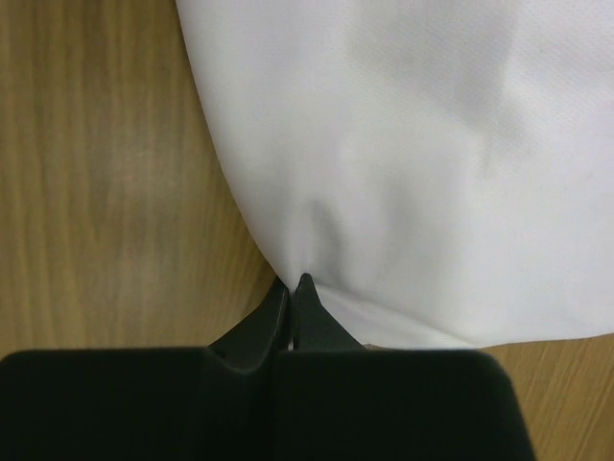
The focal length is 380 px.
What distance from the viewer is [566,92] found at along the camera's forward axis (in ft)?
0.49

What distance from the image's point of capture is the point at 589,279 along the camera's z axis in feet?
0.59

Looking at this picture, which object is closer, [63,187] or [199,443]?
[199,443]

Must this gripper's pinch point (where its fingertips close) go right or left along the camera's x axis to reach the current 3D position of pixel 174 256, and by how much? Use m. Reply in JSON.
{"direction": "left", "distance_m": 0.050}

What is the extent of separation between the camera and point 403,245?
0.16 m

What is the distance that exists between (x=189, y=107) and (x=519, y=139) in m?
0.13

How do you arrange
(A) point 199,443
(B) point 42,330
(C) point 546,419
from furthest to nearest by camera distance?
(C) point 546,419, (B) point 42,330, (A) point 199,443

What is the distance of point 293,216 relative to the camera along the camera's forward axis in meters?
0.15

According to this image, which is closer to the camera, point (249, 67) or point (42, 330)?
point (249, 67)

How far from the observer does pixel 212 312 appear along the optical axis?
0.542ft

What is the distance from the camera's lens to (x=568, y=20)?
140 millimetres

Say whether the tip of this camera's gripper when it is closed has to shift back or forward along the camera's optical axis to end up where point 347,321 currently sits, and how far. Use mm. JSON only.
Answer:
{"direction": "forward", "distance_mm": 22}

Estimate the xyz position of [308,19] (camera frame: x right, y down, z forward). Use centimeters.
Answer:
(0.0, -7.4, 13.0)

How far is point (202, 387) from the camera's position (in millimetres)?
36

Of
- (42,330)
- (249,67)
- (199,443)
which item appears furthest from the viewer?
(42,330)

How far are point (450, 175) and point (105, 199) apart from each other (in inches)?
5.40

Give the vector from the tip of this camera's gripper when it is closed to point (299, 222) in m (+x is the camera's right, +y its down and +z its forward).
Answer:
(0.002, -0.024, 0.002)

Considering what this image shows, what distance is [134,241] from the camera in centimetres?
15.1

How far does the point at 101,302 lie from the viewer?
15.7 centimetres

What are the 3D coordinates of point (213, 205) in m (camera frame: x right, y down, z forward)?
(-0.039, -0.011, 0.151)

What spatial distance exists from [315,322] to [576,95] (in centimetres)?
14.2

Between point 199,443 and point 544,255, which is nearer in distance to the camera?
point 199,443

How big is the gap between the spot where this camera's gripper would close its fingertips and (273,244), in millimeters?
17

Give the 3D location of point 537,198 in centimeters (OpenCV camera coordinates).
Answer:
(9.9, -1.5, 16.2)

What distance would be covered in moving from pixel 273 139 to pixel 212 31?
0.136 ft

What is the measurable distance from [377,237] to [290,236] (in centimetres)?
3.7

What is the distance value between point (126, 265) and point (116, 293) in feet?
0.04
